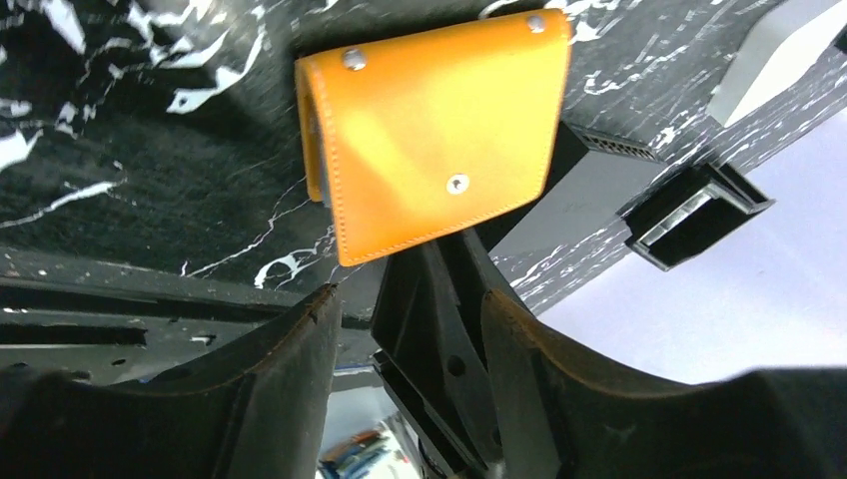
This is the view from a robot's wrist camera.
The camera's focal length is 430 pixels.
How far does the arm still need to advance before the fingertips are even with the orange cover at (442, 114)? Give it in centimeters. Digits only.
4.7
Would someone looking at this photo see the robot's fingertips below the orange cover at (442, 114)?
yes
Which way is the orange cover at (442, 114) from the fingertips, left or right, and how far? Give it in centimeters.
right 1.2
